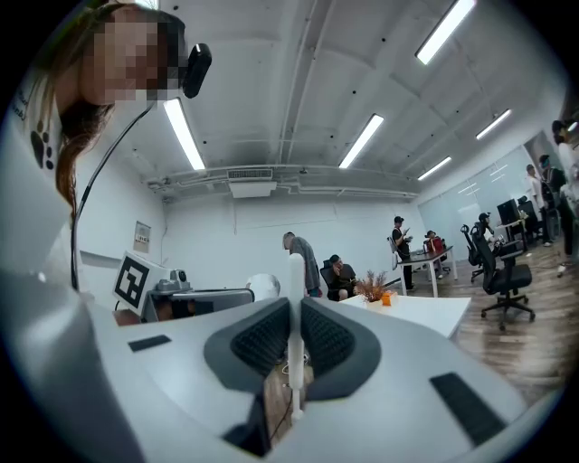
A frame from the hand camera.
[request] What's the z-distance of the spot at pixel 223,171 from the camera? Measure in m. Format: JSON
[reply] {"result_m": 2.76}
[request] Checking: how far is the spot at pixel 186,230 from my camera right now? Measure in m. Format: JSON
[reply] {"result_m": 2.79}
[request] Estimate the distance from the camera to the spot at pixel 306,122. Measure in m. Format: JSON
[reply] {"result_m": 2.30}
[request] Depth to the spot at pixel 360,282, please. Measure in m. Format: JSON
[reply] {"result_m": 0.80}
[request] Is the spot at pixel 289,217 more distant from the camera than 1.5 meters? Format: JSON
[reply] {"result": true}
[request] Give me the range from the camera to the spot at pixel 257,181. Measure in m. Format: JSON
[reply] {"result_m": 2.70}
